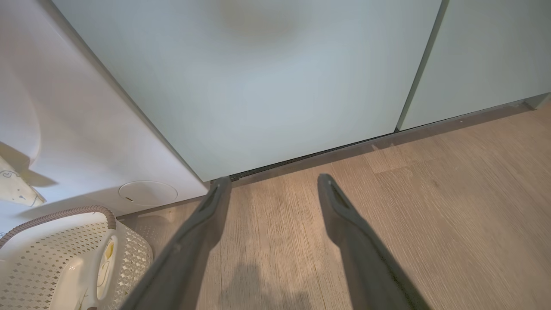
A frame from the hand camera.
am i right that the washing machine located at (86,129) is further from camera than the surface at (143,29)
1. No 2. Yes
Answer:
2
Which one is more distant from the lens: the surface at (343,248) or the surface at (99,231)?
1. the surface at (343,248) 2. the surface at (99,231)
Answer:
2
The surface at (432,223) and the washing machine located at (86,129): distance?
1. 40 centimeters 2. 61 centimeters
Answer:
2
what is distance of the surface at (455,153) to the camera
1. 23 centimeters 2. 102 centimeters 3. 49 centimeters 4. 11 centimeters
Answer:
3
